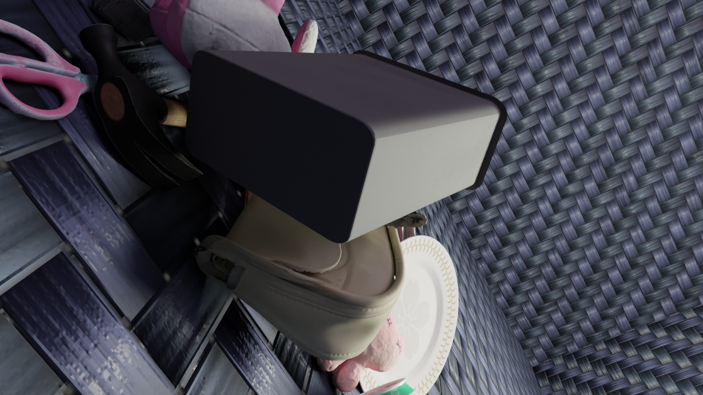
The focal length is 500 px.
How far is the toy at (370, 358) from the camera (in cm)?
57.6
